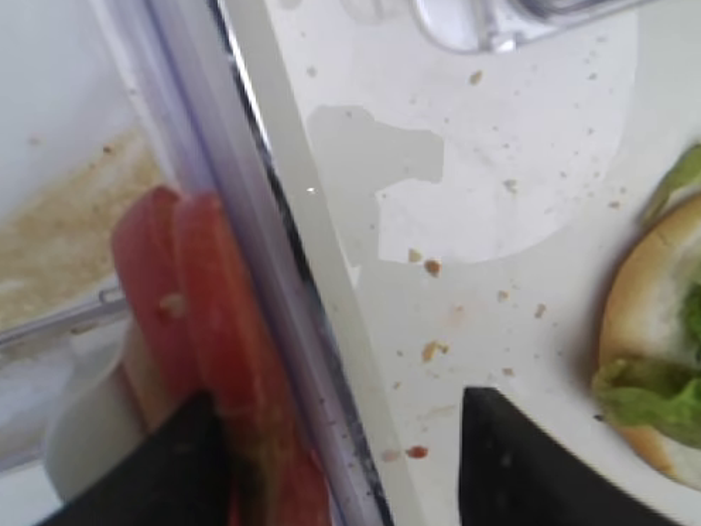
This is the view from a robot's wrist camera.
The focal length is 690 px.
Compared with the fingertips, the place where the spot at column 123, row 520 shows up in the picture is lower.
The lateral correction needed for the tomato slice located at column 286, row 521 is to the left.
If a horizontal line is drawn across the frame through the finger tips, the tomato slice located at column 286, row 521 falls below it.
